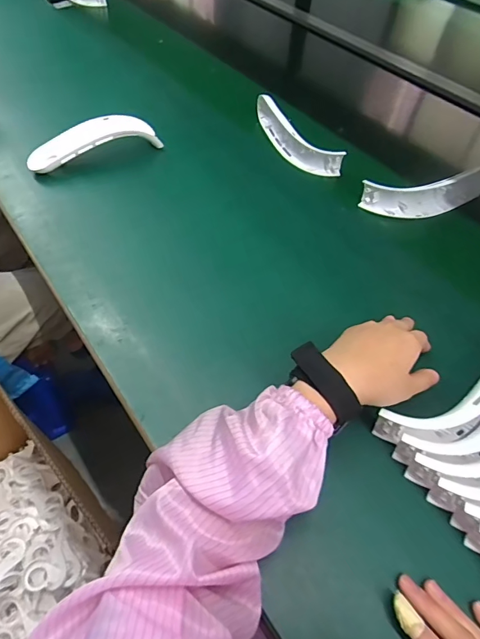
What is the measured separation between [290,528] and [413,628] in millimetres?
104

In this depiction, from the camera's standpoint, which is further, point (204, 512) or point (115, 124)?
point (115, 124)

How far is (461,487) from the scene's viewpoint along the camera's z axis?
36.4 cm

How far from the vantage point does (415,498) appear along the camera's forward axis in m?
0.40

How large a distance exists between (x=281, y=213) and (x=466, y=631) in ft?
1.55

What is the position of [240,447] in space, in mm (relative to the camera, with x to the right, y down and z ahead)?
(0, 92, 323)

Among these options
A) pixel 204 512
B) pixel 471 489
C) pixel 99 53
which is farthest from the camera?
pixel 99 53

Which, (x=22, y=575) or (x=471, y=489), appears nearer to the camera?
(x=471, y=489)

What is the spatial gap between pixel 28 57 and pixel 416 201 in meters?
0.84

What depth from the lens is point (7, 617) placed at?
722 millimetres

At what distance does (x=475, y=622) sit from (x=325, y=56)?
5.593 feet

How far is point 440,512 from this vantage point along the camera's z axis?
0.39m

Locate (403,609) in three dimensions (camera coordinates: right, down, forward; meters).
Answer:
(0.119, 0.209, 0.339)

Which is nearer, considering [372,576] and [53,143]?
[372,576]

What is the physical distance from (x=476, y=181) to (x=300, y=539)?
536mm

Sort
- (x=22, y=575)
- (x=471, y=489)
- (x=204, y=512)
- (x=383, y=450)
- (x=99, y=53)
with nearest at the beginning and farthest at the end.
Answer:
(x=204, y=512) < (x=471, y=489) < (x=383, y=450) < (x=22, y=575) < (x=99, y=53)

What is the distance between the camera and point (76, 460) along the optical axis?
44.25 inches

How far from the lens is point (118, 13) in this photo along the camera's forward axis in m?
1.02

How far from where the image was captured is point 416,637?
33.1 centimetres

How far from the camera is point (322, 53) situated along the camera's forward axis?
153.7cm

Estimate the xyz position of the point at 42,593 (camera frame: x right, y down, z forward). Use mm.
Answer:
(-330, 453, 744)

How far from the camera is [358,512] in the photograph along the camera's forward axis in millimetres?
389

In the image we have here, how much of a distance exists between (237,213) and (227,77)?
0.39 meters
